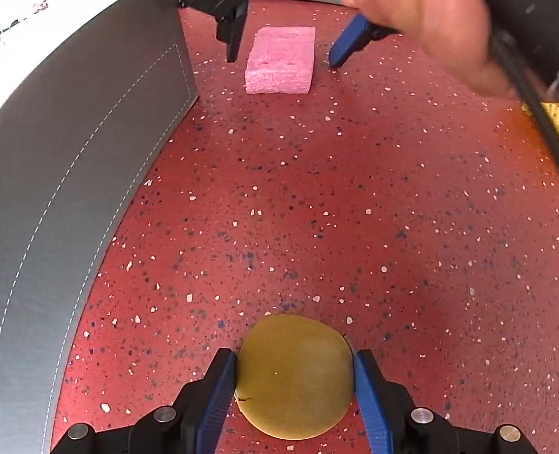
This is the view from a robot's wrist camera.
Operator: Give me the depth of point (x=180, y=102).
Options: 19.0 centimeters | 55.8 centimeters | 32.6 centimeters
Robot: 19.0 centimeters
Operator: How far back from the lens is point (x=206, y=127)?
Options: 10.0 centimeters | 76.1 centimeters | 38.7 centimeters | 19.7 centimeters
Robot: 19.7 centimeters
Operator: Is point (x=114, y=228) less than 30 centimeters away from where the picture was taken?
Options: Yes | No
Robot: Yes
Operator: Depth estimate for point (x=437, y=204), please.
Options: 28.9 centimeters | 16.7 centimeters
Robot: 16.7 centimeters
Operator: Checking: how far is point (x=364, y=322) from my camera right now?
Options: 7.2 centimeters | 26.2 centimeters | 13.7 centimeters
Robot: 13.7 centimeters
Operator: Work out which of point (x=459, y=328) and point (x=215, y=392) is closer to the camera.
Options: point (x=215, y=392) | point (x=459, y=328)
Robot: point (x=215, y=392)
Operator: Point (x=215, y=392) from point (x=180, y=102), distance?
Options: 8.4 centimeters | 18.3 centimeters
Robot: 18.3 centimeters
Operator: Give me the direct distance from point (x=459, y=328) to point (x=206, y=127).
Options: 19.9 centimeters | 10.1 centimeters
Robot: 19.9 centimeters
